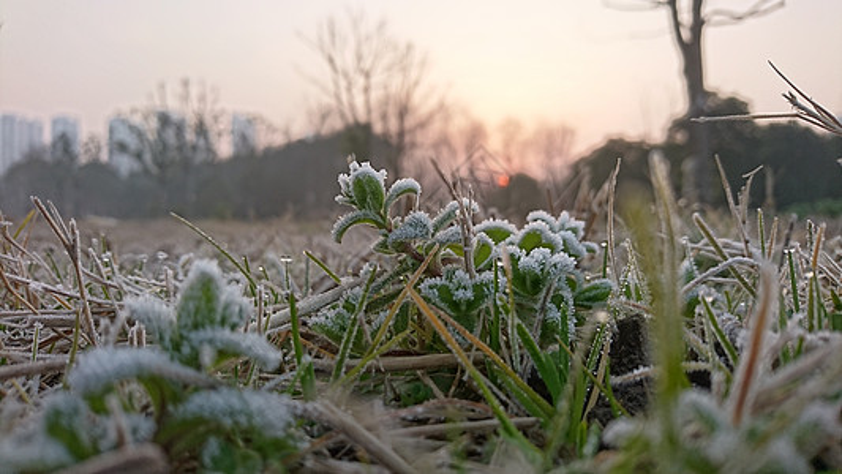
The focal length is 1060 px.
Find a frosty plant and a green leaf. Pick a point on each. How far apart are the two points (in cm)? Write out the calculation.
Frosty plant: pixel (473, 286), depth ≈ 27.9 cm
Green leaf: pixel (542, 362), depth ≈ 25.3 cm
Gap in the image plane ≈ 2.3 cm
Depth gap = 27.9 − 25.3 = 2.6 cm
Total distance = √(gap in the image plane² + depth gap²) = √(2.3² + 2.6²) = 3.5 cm
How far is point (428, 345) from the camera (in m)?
0.291
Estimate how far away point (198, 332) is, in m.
0.217
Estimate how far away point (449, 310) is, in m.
0.279
